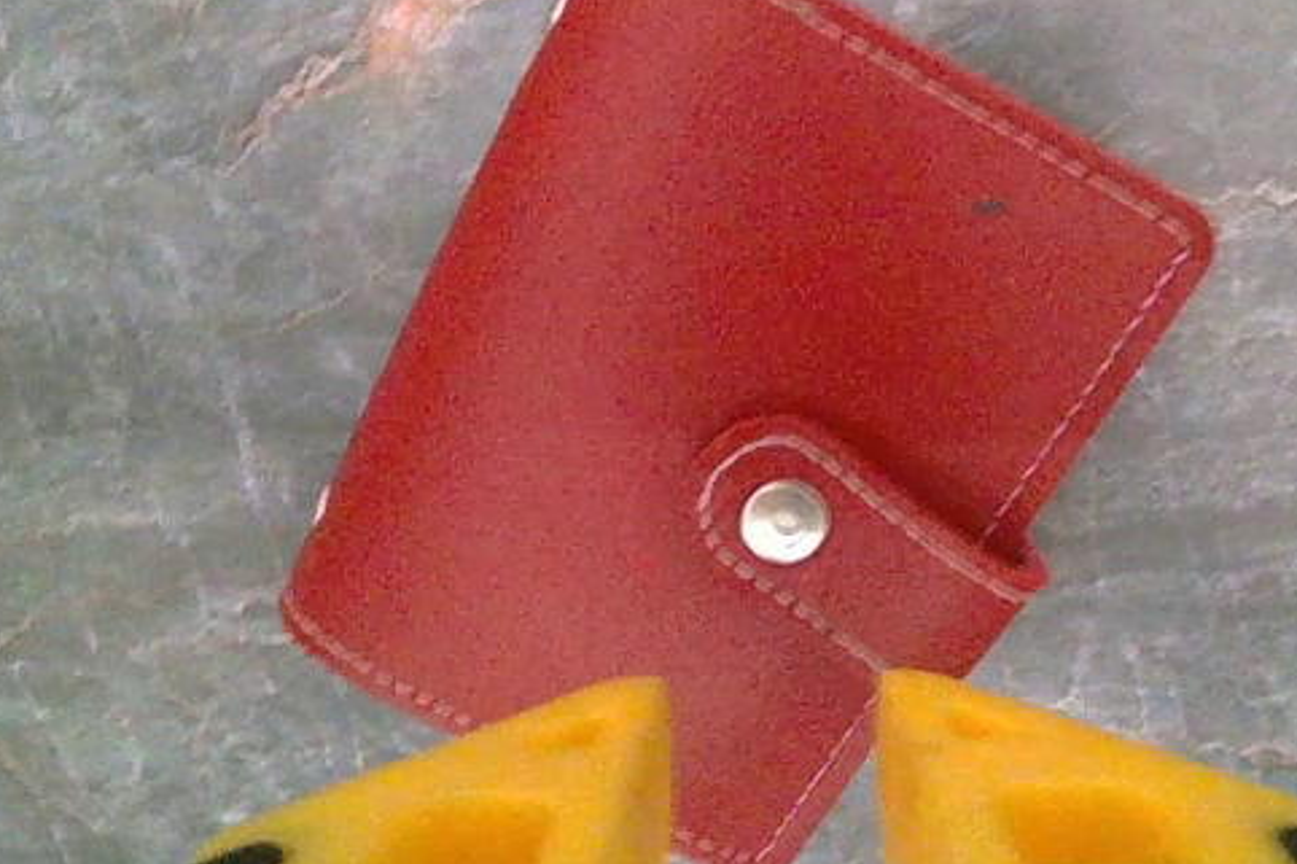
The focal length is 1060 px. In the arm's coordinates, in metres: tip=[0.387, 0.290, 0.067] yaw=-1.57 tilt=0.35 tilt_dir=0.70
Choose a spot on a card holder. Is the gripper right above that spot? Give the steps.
Card holder: at (730, 413)
Where the gripper would land: (826, 587)
Gap right in the image ~ -0.011 m
Gap up in the image ~ 0.020 m
Image right, in the arm's axes = (cos(yaw), sin(yaw)) = (cos(-1.57), sin(-1.57)) = (0.001, -1.000)
Image up, in the arm's axes = (-sin(yaw), cos(yaw)) = (1.000, 0.001)
Move = gap right * image right + gap up * image up = -0.011 * (0.001, -1.000) + 0.020 * (1.000, 0.001) = (0.020, 0.011) m
Goal = tip + move = (0.387, 0.290) + (0.020, 0.011) = (0.407, 0.301) m
Length of the move = sqrt(0.020**2 + 0.011**2) = 0.023 m
Lined up (within 0.02 m)? 0.023 >= 0.02, so no
